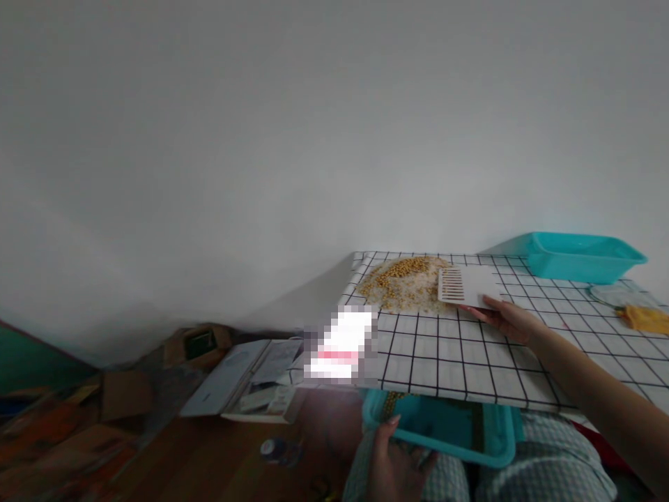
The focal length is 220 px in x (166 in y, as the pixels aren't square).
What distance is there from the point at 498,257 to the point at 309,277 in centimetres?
64.2

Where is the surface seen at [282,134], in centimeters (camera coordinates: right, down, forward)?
(-14.0, -44.9, 71.1)

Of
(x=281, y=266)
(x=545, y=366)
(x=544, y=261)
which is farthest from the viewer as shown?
(x=281, y=266)

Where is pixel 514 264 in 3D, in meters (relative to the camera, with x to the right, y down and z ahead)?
(0.470, 0.049, 0.484)

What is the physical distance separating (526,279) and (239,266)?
97.7 cm

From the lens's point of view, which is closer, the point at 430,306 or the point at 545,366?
the point at 545,366

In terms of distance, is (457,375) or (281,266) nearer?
(457,375)

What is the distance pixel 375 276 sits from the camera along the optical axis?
52.3 centimetres

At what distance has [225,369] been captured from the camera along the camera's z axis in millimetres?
1131

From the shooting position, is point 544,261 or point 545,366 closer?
point 545,366

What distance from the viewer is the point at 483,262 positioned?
52.0cm

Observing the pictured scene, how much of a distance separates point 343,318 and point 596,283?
1.871 ft

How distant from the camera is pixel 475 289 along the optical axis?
1.253ft

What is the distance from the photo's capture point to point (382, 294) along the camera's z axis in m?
0.463

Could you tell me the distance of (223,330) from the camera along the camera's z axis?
132.2 cm

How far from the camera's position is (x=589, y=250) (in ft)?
1.303

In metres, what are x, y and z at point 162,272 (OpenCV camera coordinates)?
(-0.736, 0.133, 1.233)

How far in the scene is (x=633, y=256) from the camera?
31.7cm

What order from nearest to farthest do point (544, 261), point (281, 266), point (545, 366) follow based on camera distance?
point (545, 366)
point (544, 261)
point (281, 266)

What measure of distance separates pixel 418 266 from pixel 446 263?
3.53 inches

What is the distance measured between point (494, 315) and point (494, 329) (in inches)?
1.17

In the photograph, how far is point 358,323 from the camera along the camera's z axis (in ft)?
1.325

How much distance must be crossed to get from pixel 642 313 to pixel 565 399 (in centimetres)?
28.5
